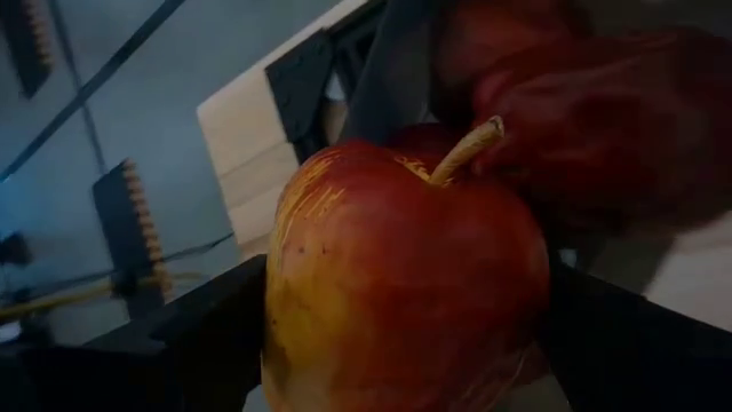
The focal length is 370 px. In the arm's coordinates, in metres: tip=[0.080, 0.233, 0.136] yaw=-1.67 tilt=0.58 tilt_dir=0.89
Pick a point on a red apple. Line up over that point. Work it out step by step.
Red apple: pixel (399, 263)
Where the gripper would land: (403, 274)
Gap right in the image: about 0.014 m
Gap up in the image: about 0.010 m
Image right, in the arm's axes = (cos(yaw), sin(yaw)) = (cos(-1.67), sin(-1.67)) = (-0.099, -0.995)
Image up, in the arm's axes = (-sin(yaw), cos(yaw)) = (0.995, -0.099)
Move = gap right * image right + gap up * image up = 0.014 * (-0.099, -0.995) + 0.010 * (0.995, -0.099) = (0.009, -0.015) m
Goal = tip + move = (0.080, 0.233) + (0.009, -0.015) = (0.089, 0.218) m
Distance to move = sqrt(0.009^2 + (-0.015)^2) = 0.017 m
Lined up already (within 0.02 m)? 0.017 < 0.02, so yes
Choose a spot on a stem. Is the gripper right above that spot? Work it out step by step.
Stem: pixel (468, 149)
Where the gripper would land: (403, 274)
Gap right in the image: about 0.024 m
Gap up in the image: about 0.034 m
Image right, in the arm's axes = (cos(yaw), sin(yaw)) = (cos(-1.67), sin(-1.67)) = (-0.099, -0.995)
Image up, in the arm's axes = (-sin(yaw), cos(yaw)) = (0.995, -0.099)
Move = gap right * image right + gap up * image up = 0.024 * (-0.099, -0.995) + 0.034 * (0.995, -0.099) = (0.031, -0.027) m
Goal = tip + move = (0.080, 0.233) + (0.031, -0.027) = (0.111, 0.206) m
Distance to move = sqrt(0.031^2 + (-0.027)^2) = 0.041 m
Lined up (within 0.02 m)? 0.041 >= 0.02, so no
